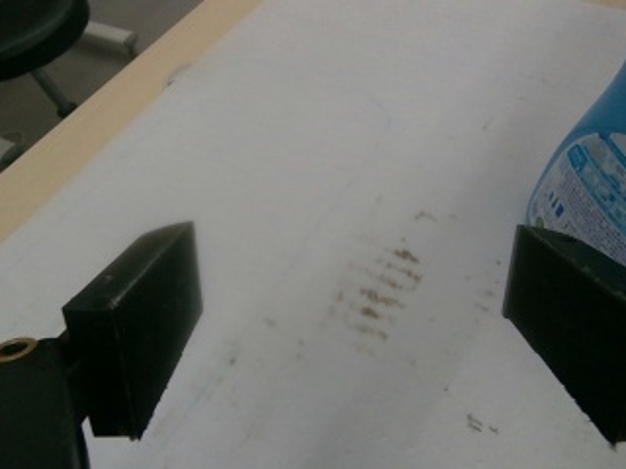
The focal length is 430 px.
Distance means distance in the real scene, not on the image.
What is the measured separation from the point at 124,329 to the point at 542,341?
0.08 m

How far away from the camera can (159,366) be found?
0.265 ft

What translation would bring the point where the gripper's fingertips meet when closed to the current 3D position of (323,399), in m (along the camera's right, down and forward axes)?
(-0.003, 0.083, 0.119)

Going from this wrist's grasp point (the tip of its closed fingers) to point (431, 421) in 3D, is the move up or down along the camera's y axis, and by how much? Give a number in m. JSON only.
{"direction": "down", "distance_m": 0.090}

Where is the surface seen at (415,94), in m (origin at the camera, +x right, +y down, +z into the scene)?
(0.084, -0.114, 0.346)

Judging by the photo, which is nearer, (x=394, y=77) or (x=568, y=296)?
(x=568, y=296)

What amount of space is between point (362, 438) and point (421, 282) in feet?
0.32

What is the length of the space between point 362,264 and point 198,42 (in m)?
0.31

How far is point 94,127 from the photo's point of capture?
0.40 meters

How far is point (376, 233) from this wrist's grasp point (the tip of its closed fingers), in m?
0.17

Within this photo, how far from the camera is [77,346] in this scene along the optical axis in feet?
0.22

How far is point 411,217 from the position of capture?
0.940 ft

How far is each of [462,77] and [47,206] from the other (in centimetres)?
35.0

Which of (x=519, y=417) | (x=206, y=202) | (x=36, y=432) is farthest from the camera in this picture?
(x=206, y=202)

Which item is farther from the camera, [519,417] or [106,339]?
[519,417]

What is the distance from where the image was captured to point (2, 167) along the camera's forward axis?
1.39 metres

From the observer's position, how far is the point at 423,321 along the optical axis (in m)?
0.25

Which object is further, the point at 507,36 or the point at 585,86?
the point at 507,36

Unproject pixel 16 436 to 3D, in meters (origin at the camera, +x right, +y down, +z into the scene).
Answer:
(-0.034, 0.023, 0.049)

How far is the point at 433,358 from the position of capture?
0.780 feet

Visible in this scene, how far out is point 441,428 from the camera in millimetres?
219

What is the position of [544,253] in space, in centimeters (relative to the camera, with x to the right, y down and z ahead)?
(4.8, 0.4, 8.7)

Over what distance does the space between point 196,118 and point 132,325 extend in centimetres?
32.1

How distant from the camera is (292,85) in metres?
0.37

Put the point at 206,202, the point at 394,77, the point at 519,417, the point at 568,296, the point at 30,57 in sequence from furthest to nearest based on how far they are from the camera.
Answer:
the point at 30,57 > the point at 394,77 > the point at 206,202 > the point at 519,417 > the point at 568,296

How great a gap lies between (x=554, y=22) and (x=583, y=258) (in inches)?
15.06

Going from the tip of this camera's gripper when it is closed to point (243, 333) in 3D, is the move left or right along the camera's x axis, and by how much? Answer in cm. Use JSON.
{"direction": "left", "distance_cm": 5.1}
